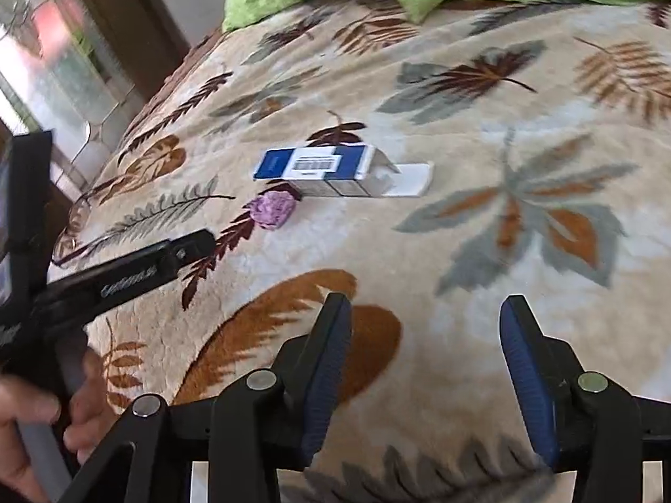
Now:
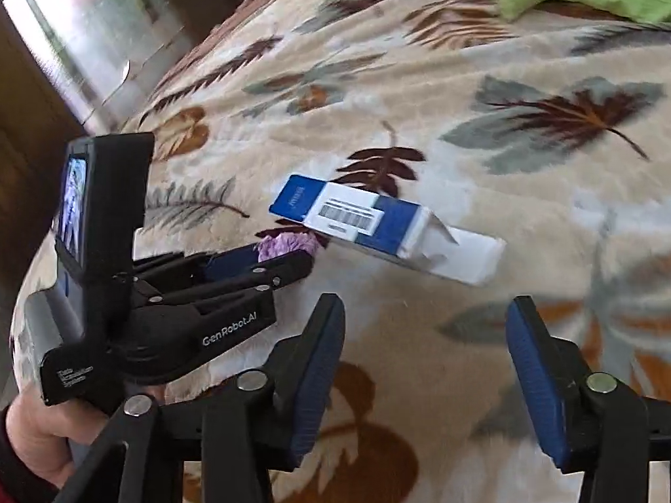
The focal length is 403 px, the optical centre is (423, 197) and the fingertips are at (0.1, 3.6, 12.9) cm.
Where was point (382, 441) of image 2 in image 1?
[370, 315]
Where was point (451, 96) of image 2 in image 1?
[378, 83]
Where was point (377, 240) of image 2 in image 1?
[339, 174]
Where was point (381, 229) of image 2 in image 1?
[341, 166]
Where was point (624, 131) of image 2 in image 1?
[515, 77]
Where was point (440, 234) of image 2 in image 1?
[386, 169]
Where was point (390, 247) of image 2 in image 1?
[350, 174]
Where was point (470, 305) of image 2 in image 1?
[416, 209]
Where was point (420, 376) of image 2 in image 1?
[388, 263]
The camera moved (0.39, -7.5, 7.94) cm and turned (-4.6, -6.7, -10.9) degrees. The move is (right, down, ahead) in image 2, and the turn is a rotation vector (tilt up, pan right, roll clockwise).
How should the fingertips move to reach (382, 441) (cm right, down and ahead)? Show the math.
Match in image 1: (370, 315)
Lens distortion: too large to triangulate
Estimated depth ≈ 17.8 cm
Right of the camera ≈ -2.1 cm
Down from the camera ≈ 12.5 cm
From the fingertips = (right, down, depth) − fingertips = (-2.1, 12.5, 17.8) − (0.1, 3.6, 12.9) = (-2.2, 8.9, 4.9) cm
Would closing now pinch that exact spot? no
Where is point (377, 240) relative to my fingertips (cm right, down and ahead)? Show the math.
Match in image 1: (339, 174)
Lens distortion: small
Corrected for the turn = (339, 174) rotated by (4.6, 6.7, 10.9) degrees = (395, 131)
Parallax in y = 131 − 240 = -109 px
Pixels from centre = 131 − 197 = -66 px
Depth = (focal length × move down − pixels from centre × move ahead) ÷ parallax = (403 × (-7.5) − (-66) × 7.94) ÷ (-109) = (-3022.5 − (-524.04)) ÷ (-109) = -2498.46 ÷ (-109) = 22.9 cm
Right of the camera = (x − centre x) × depth ÷ focal length = (377 − 423) × 22.9 ÷ 403 = -2.6 cm
Down from the camera = (y − centre y) × depth ÷ focal length = (240 − 197) × 22.9 ÷ 403 = 2.4 cm
From the fingertips = (right, down, depth) − fingertips = (-2.6, 2.4, 22.9) − (0.1, 3.6, 12.9) = (-2.7, -1.2, 10.0) cm
Would closing now pinch that exact spot? no
